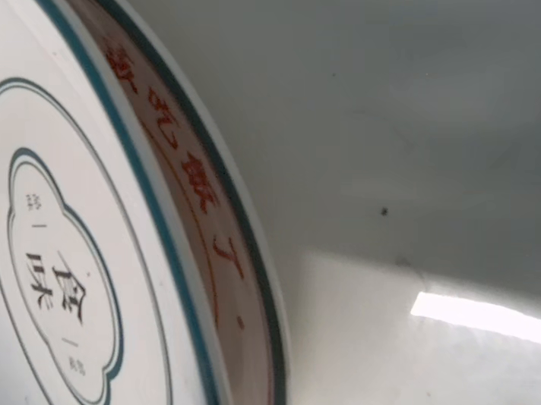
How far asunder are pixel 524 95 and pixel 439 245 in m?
0.030

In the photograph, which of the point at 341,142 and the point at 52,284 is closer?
the point at 341,142

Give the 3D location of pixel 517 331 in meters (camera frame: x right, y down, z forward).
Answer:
(0.042, 0.021, 0.098)

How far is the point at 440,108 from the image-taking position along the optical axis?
0.089 m

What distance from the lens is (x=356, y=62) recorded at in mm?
92

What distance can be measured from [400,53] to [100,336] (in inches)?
4.27

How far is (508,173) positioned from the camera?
0.088 m

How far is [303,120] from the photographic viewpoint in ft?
0.338

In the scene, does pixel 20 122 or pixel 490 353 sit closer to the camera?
pixel 490 353

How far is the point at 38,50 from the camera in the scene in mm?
107

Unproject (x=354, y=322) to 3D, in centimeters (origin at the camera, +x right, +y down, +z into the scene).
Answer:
(1.7, 2.4, 11.8)

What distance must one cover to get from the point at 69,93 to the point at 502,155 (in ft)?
0.283

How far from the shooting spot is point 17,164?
14.0 cm

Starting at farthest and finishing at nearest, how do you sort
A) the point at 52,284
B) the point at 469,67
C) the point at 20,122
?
the point at 52,284
the point at 20,122
the point at 469,67

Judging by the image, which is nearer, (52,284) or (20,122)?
(20,122)

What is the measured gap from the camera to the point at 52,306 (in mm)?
159

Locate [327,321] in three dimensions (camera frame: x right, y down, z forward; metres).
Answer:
(0.012, 0.025, 0.122)

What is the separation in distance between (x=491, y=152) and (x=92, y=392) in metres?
0.133

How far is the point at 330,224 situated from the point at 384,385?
1.43 inches

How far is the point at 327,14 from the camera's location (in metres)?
0.090

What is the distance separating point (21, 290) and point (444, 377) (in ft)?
0.432

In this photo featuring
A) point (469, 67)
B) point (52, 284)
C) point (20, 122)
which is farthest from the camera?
point (52, 284)

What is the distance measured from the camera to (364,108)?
0.095m
